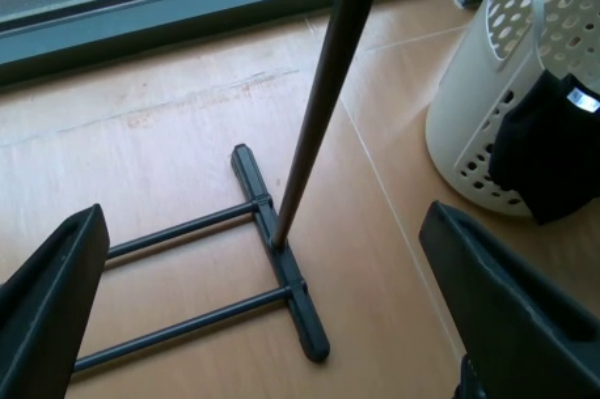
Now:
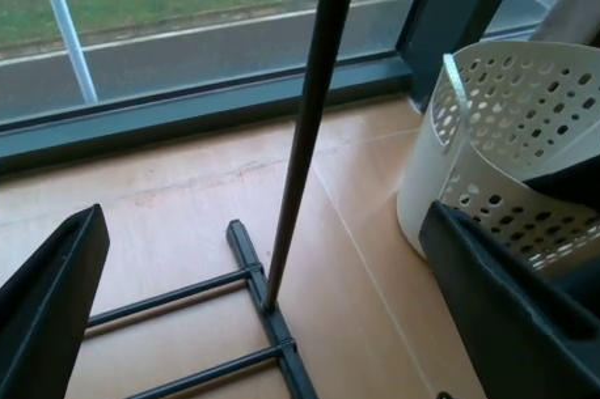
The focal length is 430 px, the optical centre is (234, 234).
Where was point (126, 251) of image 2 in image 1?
[120, 179]
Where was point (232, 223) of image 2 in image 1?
[237, 147]
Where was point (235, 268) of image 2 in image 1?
[241, 200]
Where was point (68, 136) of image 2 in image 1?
[46, 44]
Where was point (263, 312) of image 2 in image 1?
[272, 249]
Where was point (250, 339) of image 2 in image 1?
[258, 278]
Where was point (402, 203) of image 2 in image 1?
[433, 124]
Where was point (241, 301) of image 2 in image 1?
[248, 236]
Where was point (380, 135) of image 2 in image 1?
[412, 37]
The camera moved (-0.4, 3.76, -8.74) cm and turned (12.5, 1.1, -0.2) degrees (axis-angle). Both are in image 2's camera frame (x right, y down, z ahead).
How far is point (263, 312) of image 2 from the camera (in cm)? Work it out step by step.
Same point in image 1: (272, 249)
Lens distortion: small
Without the rotation = (272, 249) rotated by (-12.5, -1.1, 0.2) degrees = (265, 345)
Parallax in y = 345 - 312 = 33 px
Pixels from centre = 345 - 234 = 111 px
Depth = (focal length × move down - pixels from centre × move ahead) / parallax = (430 × 3.76 - 111 × (-8.74)) / 33 = (1616.8 - (-970.14)) / 33 = 2586.94 / 33 = 78.4 cm
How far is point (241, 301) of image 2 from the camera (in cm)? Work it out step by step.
Same point in image 1: (248, 236)
Lens distortion: small
Without the rotation = (248, 236) rotated by (-12.5, -1.1, 0.2) degrees = (240, 331)
Parallax in y = 331 - 301 = 30 px
Pixels from centre = 331 - 234 = 97 px
Depth = (focal length × move down - pixels from centre × move ahead) / parallax = (430 × 3.76 - 97 × (-8.74)) / 30 = (1616.8 - (-847.78)) / 30 = 2464.58 / 30 = 82.2 cm
